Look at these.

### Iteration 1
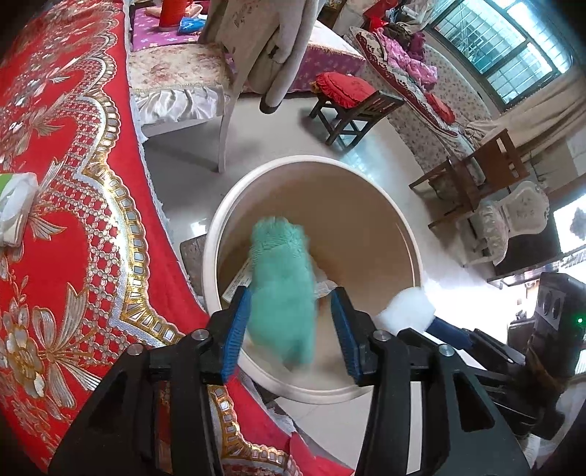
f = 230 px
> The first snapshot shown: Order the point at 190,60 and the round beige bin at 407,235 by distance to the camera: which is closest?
The round beige bin at 407,235.

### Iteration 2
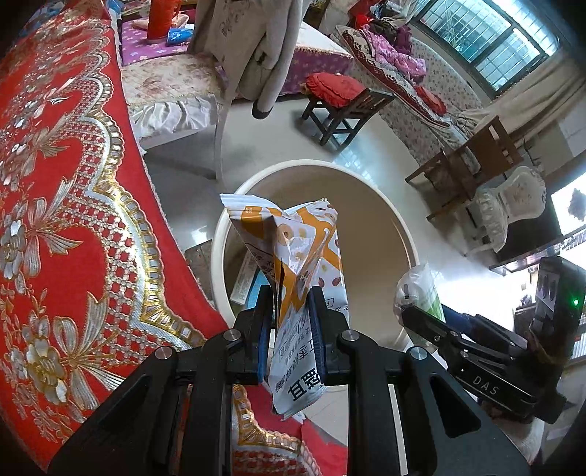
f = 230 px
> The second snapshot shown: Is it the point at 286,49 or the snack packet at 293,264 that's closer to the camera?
The snack packet at 293,264.
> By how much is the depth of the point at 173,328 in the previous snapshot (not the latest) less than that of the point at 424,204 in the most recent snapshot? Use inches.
57.3 inches.
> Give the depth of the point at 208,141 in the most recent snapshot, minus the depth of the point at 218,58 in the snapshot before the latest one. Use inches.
18.3 inches.
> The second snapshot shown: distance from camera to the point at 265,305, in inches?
3.8 inches.
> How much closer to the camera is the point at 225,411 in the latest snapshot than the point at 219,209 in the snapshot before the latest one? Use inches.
5.5 inches.
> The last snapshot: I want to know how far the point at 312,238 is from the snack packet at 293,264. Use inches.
0.8 inches.
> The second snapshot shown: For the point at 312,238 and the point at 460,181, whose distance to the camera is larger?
The point at 460,181.
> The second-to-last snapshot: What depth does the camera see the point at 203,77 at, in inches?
20.9 inches.
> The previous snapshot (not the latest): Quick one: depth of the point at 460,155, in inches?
53.5 inches.
